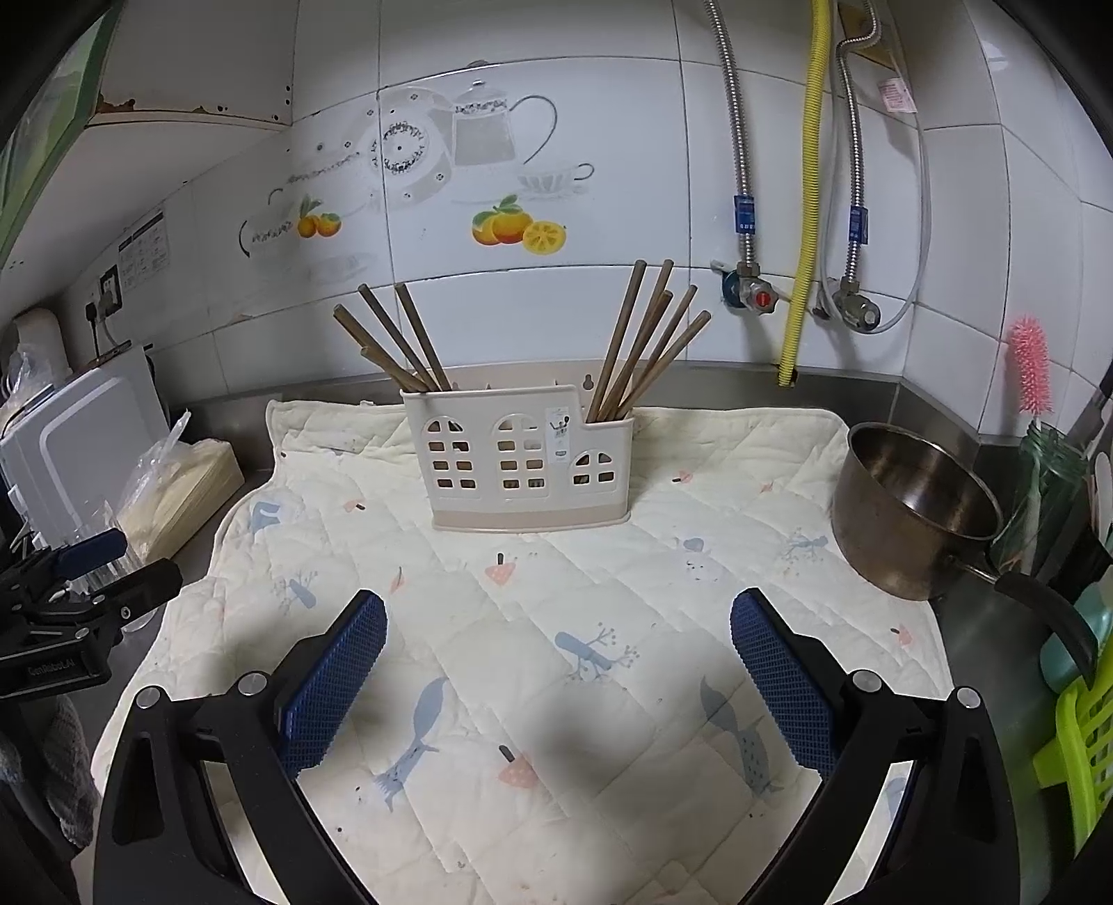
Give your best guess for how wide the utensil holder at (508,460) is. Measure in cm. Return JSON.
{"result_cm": 18.7}
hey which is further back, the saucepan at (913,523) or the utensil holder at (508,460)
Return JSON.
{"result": "utensil holder"}
